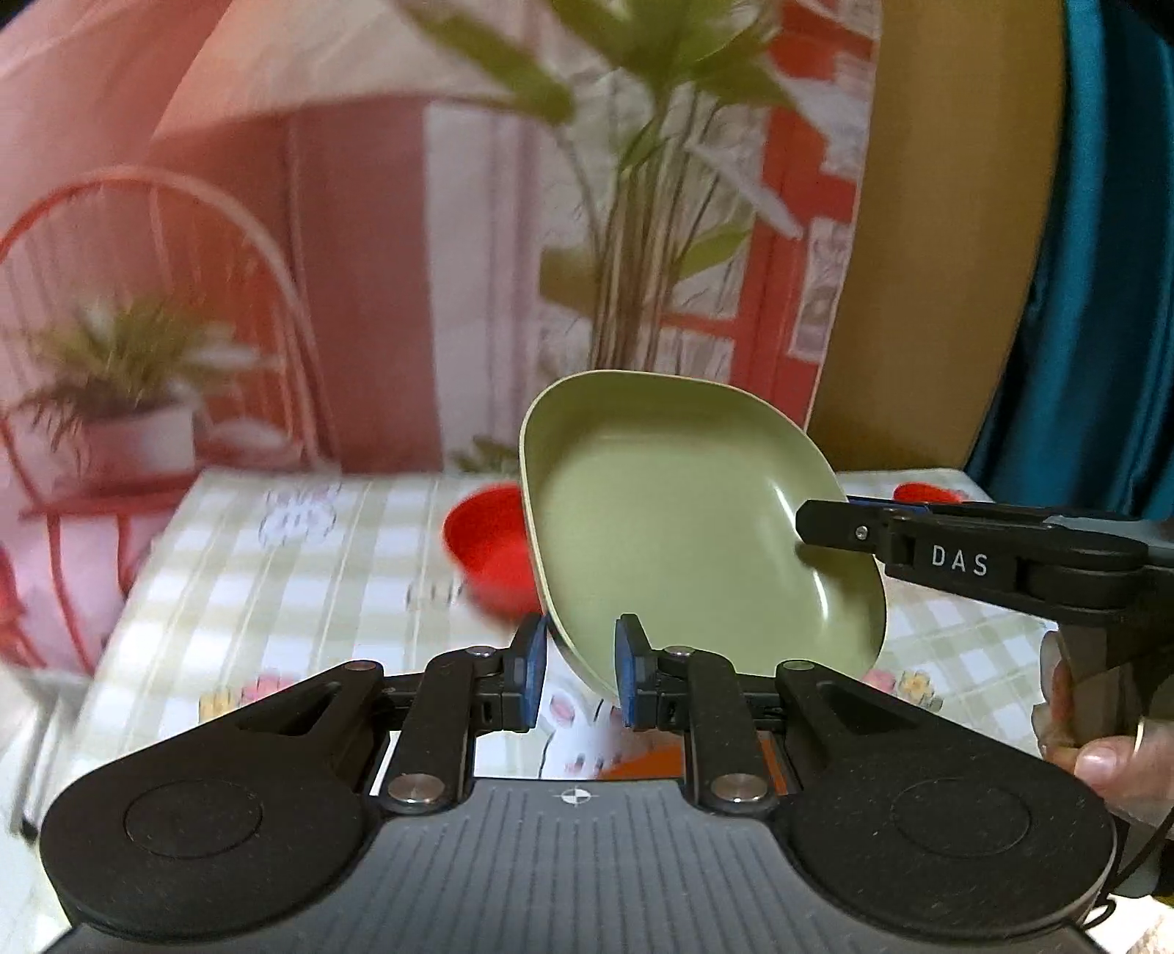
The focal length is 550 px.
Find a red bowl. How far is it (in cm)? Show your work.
Position in the image: (489, 547)
Endpoints: (477, 492), (499, 619)
Size in the image = sqrt((499 - 477)**2 + (619 - 492)**2) = 129 px
True size ~ 9.2 cm
Distance = focal length * true size / size in the image = 550 * 9.2 / 129 = 39.2 cm
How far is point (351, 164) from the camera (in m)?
0.347
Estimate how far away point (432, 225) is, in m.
0.390
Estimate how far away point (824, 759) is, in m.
0.064
